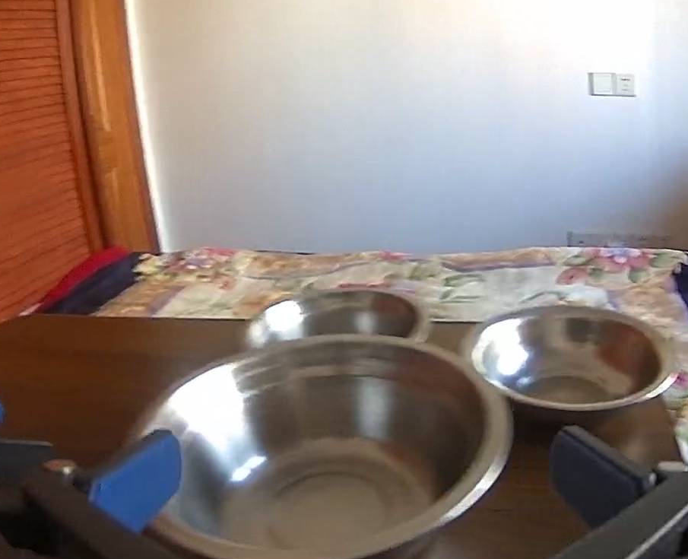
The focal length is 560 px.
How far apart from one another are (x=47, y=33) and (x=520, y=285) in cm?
131.7

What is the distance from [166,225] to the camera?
2.535 meters

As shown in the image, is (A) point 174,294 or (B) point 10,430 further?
(A) point 174,294

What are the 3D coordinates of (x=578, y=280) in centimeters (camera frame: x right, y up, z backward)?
(52.6, 0.1, -118.9)

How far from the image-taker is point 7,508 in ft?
0.232

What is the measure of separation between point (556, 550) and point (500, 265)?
1159mm

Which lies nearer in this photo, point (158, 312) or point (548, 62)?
point (158, 312)

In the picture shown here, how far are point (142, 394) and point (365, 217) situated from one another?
6.189ft

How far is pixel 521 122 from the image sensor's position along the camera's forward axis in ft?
6.392

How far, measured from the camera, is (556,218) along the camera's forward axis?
202.2 cm

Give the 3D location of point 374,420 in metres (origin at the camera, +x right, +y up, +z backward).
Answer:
(0.017, -0.079, -0.310)

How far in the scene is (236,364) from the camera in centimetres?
30.9

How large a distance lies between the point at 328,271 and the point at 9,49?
984 millimetres

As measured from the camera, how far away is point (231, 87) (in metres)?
2.221

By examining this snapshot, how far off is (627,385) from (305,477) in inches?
8.17

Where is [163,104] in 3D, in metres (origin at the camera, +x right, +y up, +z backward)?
(-0.802, 0.778, -2.332)

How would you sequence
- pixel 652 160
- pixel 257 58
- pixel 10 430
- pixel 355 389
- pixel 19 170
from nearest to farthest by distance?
pixel 355 389 < pixel 10 430 < pixel 19 170 < pixel 652 160 < pixel 257 58

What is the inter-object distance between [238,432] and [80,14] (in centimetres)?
140.2

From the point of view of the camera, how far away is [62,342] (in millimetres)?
516

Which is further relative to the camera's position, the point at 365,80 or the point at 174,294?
the point at 365,80

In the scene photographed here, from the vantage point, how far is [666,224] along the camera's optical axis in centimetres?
189.1

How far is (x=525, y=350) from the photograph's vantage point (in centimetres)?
35.5

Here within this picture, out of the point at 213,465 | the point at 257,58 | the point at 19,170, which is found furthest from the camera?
the point at 257,58
